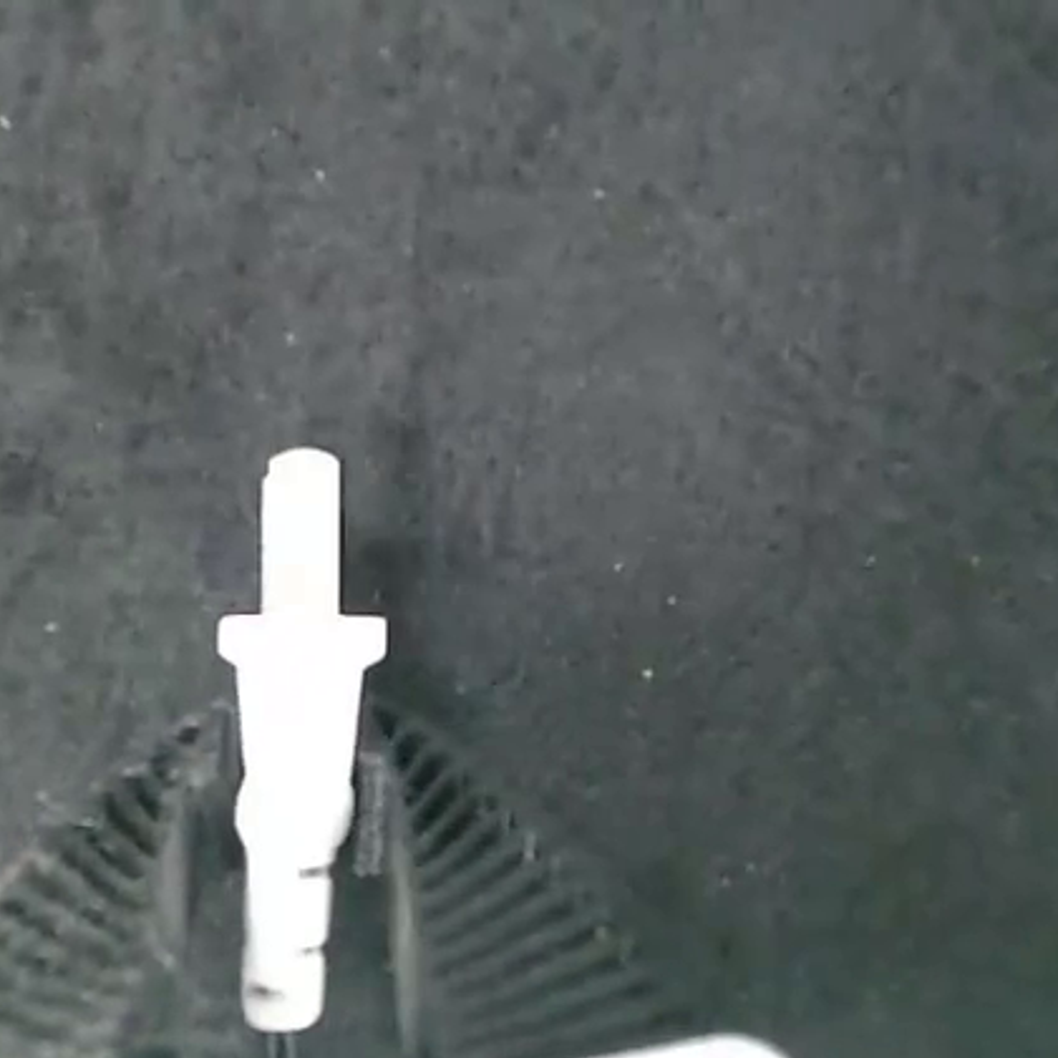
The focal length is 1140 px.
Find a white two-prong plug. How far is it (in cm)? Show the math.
Location: (298, 643)
Edges: (302, 449), (302, 1029)
Apparent size = 1029 − 449 = 580 px
Real size ≈ 5.8 cm
Depth = focal length × real size / apparent size = 1140 × 5.8 / 580 = 11.4 cm
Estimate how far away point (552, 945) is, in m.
0.093
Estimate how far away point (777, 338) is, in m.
0.120
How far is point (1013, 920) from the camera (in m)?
0.130
